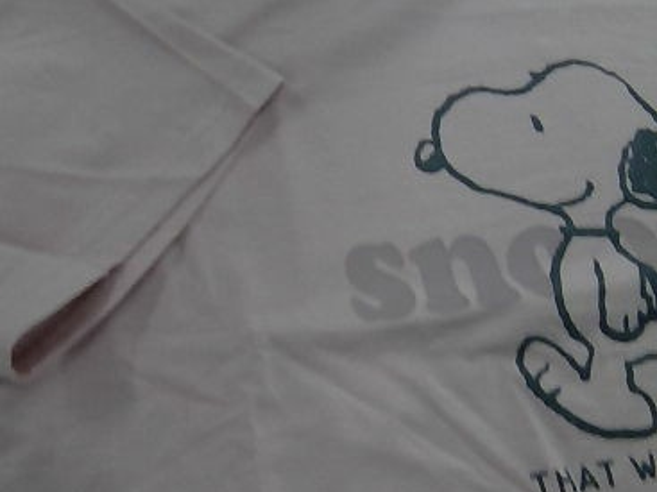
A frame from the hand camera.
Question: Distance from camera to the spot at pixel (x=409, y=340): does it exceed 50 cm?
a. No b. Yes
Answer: a.

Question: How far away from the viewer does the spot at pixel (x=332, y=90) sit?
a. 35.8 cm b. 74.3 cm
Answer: a.

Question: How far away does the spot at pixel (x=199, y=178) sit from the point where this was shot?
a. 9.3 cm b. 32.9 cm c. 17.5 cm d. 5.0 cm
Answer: b.

